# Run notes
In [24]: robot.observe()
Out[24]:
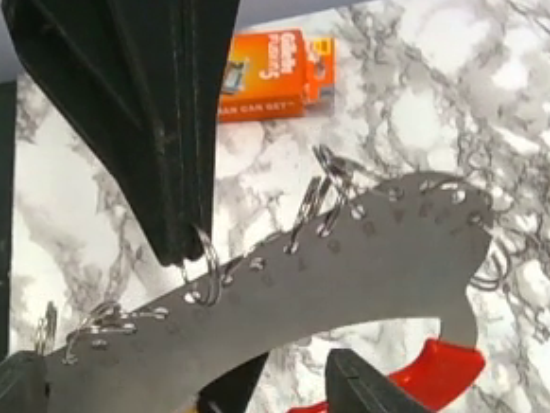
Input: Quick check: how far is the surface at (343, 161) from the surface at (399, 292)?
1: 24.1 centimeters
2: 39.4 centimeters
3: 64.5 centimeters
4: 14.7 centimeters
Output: 2
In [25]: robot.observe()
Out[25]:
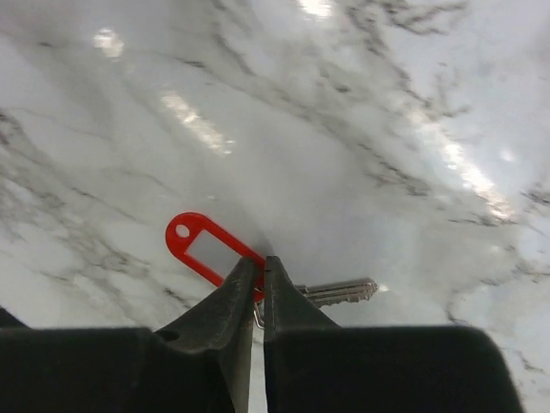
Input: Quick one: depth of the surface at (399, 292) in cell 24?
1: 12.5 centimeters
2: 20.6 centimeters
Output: 2
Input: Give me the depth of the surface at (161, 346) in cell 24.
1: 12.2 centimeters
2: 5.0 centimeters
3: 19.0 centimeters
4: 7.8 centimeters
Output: 3
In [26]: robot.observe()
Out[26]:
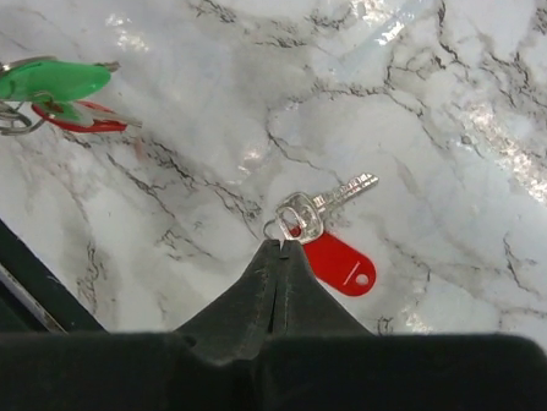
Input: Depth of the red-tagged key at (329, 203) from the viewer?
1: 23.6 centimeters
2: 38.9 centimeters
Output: 1
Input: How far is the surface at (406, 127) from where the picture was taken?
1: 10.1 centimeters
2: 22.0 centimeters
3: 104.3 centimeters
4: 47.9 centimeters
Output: 2
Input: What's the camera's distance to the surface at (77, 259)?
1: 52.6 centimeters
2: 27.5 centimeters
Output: 2
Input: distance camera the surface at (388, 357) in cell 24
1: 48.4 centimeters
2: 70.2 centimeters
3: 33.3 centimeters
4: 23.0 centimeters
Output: 1
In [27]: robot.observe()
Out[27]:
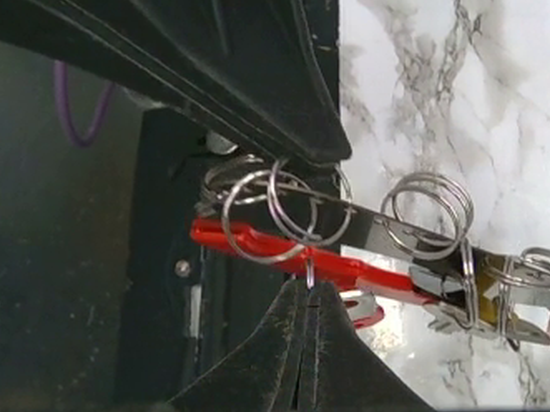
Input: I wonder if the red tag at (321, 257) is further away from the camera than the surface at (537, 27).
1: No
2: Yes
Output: 1
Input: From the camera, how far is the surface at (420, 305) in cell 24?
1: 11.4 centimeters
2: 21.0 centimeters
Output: 2
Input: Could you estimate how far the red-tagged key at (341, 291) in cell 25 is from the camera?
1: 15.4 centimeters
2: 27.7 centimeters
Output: 1
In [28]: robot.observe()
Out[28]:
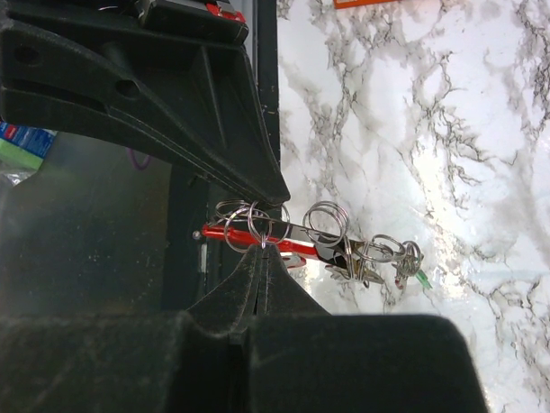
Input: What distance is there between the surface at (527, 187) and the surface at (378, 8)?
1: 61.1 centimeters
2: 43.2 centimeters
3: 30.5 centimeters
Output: 3
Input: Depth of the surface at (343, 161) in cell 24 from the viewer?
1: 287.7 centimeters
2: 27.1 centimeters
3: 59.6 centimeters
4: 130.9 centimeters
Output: 3
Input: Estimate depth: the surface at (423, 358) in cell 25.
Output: 3.2 centimeters
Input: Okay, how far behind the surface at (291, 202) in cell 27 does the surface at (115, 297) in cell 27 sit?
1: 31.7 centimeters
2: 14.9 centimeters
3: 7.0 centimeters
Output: 1
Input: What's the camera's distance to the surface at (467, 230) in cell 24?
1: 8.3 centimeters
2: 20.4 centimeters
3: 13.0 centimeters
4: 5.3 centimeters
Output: 2
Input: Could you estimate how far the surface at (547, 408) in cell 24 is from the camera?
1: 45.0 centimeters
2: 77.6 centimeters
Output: 1
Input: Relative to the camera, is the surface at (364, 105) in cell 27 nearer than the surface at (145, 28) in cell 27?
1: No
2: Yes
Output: 1
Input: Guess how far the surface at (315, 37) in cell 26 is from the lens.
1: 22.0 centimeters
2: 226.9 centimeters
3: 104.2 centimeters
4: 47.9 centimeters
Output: 1
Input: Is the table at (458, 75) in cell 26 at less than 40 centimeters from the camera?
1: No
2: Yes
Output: 2
